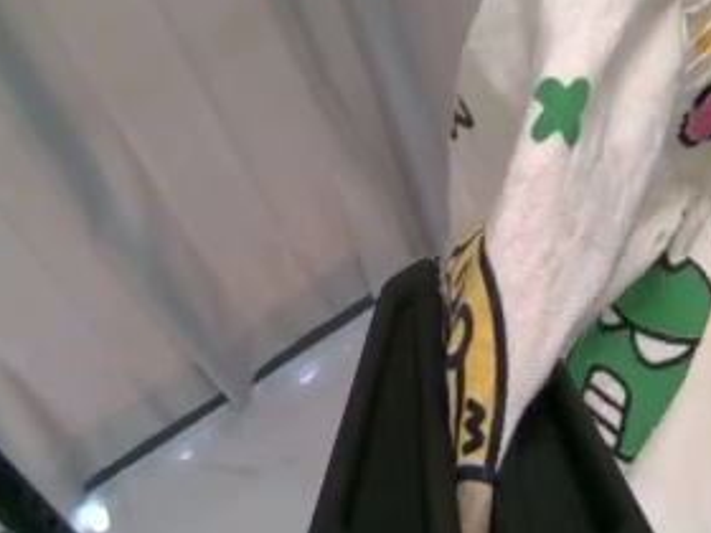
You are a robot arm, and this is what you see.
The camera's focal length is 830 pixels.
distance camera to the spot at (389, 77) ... 60.5 inches
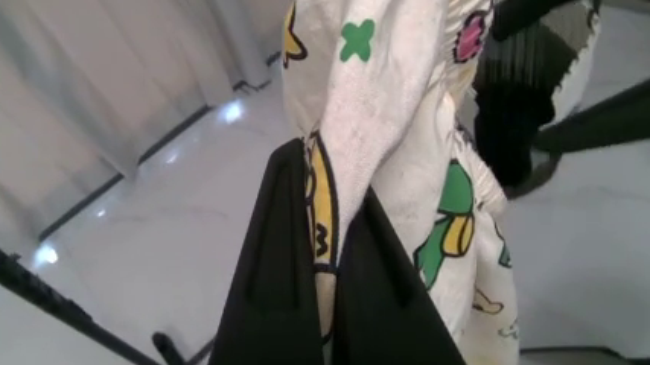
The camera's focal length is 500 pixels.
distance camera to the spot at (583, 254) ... 46.3 inches
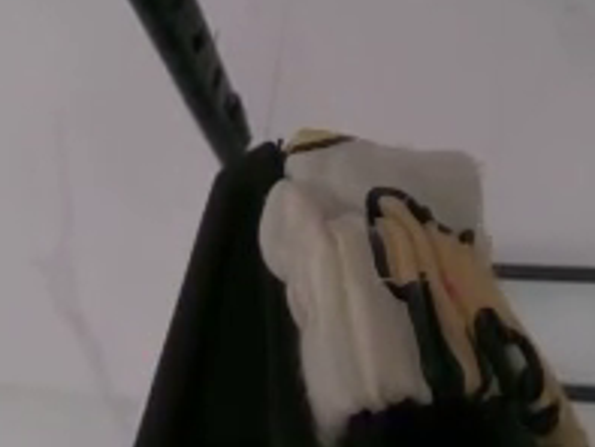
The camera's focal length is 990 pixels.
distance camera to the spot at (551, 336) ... 46.6 inches
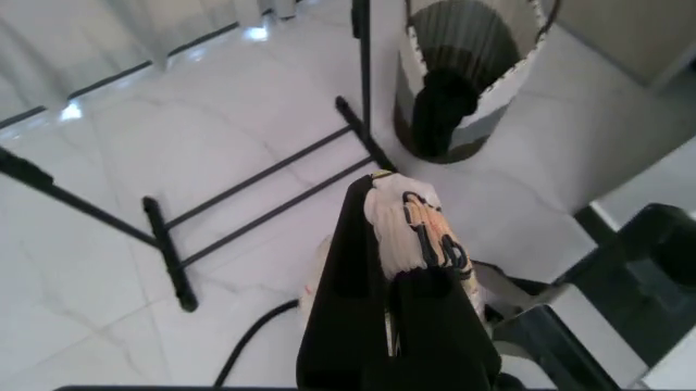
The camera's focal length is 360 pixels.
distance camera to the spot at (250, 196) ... 45.0 inches
